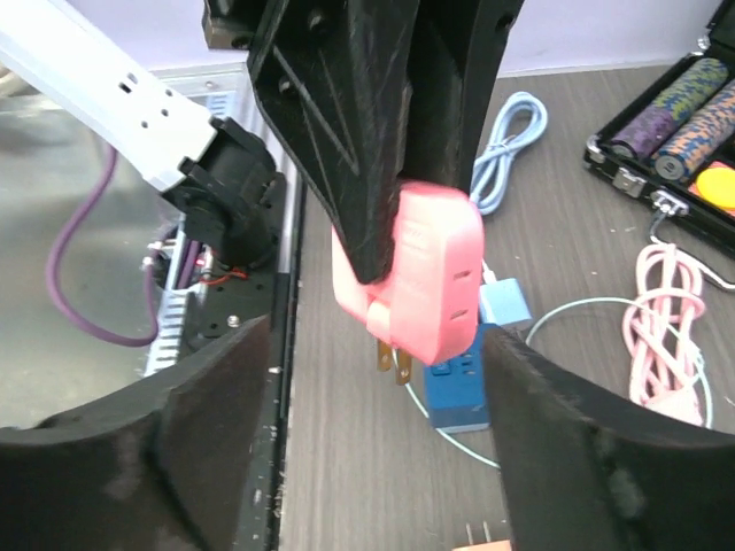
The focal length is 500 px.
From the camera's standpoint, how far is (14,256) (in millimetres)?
562

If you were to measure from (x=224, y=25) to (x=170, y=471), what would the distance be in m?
0.135

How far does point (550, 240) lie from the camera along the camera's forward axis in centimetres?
49.2

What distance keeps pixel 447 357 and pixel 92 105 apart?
33.3 cm

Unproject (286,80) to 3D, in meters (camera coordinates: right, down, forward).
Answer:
(-0.027, -0.065, 0.165)

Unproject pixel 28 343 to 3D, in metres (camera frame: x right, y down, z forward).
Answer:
(-0.337, 0.068, 0.500)

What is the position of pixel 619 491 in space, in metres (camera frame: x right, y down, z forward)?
(0.032, 0.027, 0.061)

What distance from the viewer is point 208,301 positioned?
491 millimetres

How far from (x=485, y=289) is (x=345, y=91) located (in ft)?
1.056

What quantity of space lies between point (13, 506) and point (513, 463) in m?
0.093

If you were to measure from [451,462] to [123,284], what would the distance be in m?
0.376

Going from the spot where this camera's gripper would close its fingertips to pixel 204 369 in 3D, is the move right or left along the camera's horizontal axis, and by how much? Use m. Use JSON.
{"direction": "left", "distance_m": 0.035}

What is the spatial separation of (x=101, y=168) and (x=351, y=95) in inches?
22.75

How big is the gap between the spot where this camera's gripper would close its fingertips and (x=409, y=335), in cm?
1.5

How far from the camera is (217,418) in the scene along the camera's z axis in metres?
0.105

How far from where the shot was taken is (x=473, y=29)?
5.34 inches

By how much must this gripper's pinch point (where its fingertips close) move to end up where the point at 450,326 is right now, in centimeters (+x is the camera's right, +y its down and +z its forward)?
(2.3, -0.2, 0.1)

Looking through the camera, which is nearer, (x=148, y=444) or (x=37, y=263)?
(x=148, y=444)

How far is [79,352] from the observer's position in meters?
0.488

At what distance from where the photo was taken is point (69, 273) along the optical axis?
54.1 centimetres

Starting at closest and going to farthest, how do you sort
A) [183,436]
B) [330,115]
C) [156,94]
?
1. [183,436]
2. [330,115]
3. [156,94]

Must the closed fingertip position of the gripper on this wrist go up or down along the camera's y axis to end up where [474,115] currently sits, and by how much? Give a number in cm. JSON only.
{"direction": "up", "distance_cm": 6.6}

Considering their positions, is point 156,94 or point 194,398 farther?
point 156,94

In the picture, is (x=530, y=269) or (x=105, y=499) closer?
(x=105, y=499)

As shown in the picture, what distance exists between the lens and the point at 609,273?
466 mm

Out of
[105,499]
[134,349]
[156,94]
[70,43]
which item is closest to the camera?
[105,499]

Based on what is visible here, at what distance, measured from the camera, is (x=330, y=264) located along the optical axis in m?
0.509
